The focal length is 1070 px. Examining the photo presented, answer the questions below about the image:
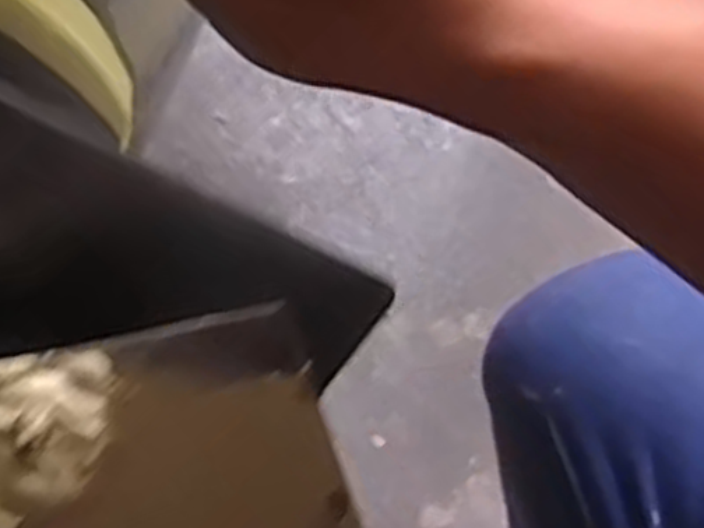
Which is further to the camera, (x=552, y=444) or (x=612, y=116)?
(x=552, y=444)

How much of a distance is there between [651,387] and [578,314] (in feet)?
0.173

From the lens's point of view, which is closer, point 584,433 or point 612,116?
point 612,116

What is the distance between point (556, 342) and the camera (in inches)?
20.31

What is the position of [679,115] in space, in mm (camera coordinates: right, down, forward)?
(82, -37, 285)

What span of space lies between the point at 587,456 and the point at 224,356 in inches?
14.61

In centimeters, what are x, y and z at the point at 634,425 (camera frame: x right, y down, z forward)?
(12.3, 7.1, 48.0)

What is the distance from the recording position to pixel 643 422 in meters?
0.477

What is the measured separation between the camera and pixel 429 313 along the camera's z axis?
799 mm

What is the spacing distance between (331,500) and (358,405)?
0.613m

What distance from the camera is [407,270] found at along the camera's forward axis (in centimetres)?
79.9

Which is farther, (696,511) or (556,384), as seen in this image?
(556,384)

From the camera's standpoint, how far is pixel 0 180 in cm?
14.9

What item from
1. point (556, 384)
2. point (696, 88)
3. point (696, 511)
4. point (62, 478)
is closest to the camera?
point (62, 478)

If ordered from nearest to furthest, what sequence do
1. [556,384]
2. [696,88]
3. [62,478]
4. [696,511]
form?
[62,478], [696,88], [696,511], [556,384]

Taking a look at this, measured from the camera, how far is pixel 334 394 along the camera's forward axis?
0.791 meters

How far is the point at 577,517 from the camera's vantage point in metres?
0.502

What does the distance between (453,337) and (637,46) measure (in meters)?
0.533

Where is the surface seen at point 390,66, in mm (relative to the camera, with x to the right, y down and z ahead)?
(8, -46, 260)

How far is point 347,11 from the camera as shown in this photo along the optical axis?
24.3cm

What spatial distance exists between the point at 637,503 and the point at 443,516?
0.978 feet

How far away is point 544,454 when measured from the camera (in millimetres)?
516

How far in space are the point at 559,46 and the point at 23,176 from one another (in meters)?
0.158
